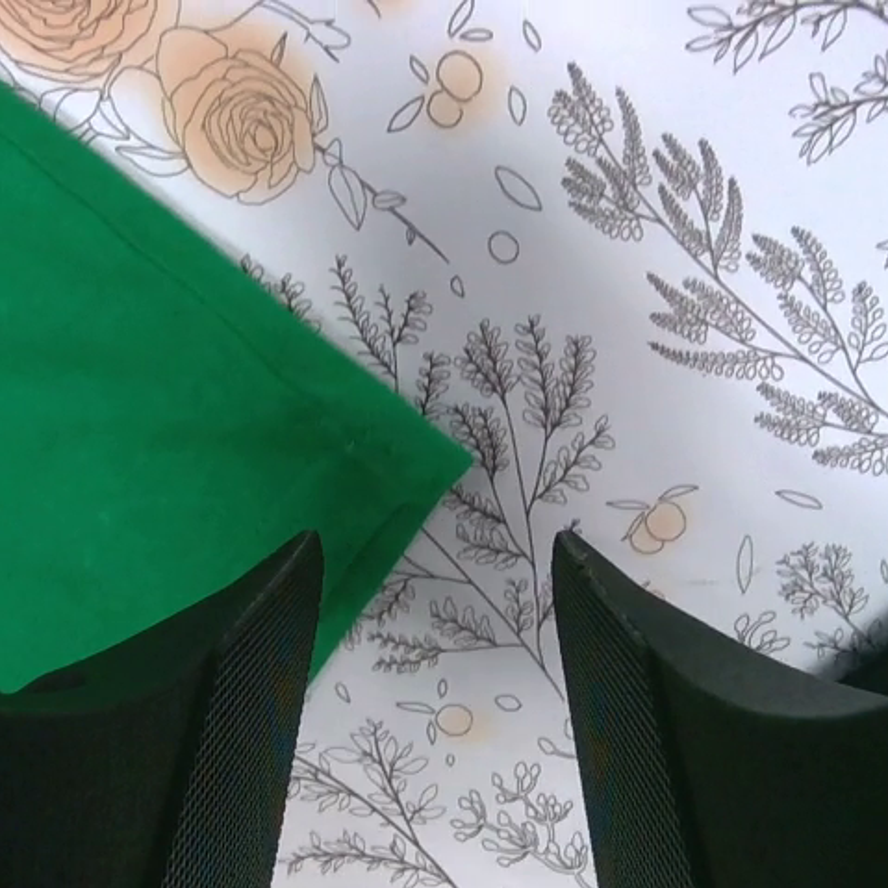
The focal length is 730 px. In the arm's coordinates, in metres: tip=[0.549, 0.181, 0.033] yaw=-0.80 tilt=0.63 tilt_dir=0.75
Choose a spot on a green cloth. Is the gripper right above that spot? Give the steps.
Green cloth: at (93, 421)
Where the gripper would land: (435, 525)
Error right in the picture: about -0.072 m
Error up in the picture: about 0.023 m
Picture right, in the arm's axes = (cos(yaw), sin(yaw)) = (cos(-0.80), sin(-0.80)) = (0.697, -0.717)
Picture up, in the arm's axes = (-sin(yaw), cos(yaw)) = (0.717, 0.697)
Move = error right * picture right + error up * picture up = -0.072 * (0.697, -0.717) + 0.023 * (0.717, 0.697) = (-0.034, 0.068) m
Goal = tip + move = (0.549, 0.181) + (-0.034, 0.068) = (0.515, 0.249) m
Distance to move = sqrt((-0.034)^2 + 0.068^2) = 0.076 m
Lined up (within 0.02 m)? 0.076 >= 0.02, so no
